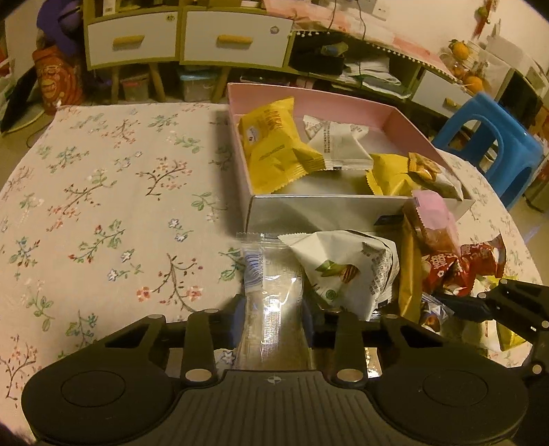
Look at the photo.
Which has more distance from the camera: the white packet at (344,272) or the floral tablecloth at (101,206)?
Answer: the floral tablecloth
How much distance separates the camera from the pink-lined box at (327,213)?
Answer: 188 mm
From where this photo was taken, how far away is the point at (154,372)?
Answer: 55 mm
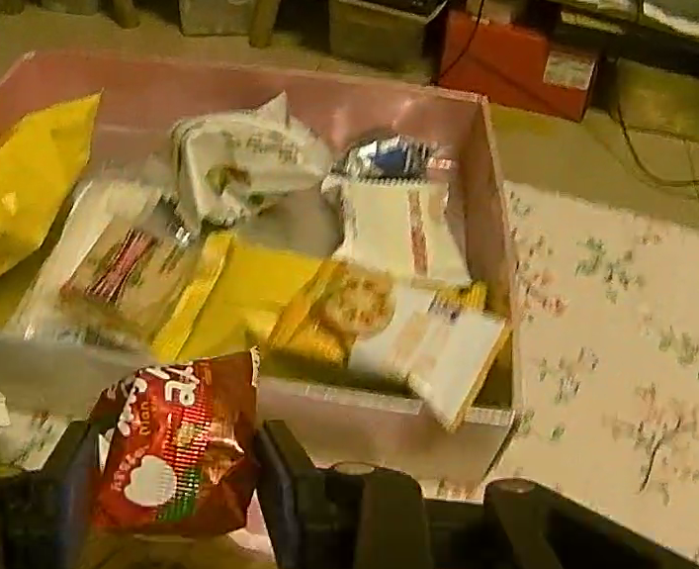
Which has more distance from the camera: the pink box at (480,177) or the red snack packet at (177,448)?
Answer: the pink box
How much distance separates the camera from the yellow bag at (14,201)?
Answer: 276 mm
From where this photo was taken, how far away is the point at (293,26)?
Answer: 1130 mm
